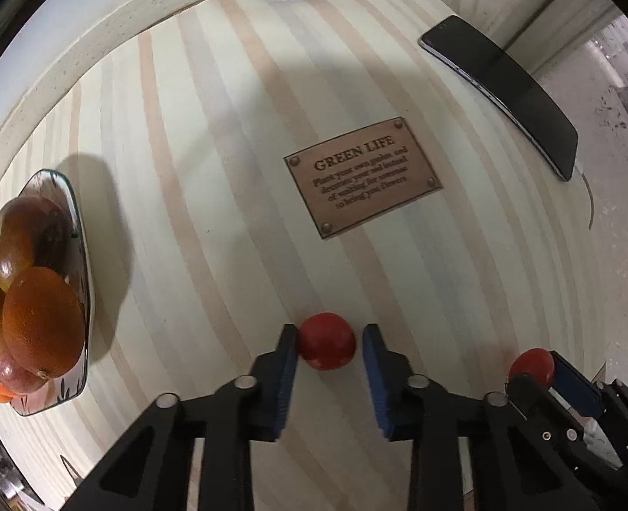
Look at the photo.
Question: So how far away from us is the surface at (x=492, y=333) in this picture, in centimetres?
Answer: 12.3 centimetres.

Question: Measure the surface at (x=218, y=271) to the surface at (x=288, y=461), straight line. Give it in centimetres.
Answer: 11.5 centimetres.

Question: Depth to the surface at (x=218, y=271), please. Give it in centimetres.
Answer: 12.6 centimetres.

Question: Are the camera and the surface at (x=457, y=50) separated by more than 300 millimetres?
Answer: Nope.

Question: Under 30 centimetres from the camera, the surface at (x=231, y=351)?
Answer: Yep.

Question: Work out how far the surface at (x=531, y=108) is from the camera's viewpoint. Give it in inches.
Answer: 4.8 inches.

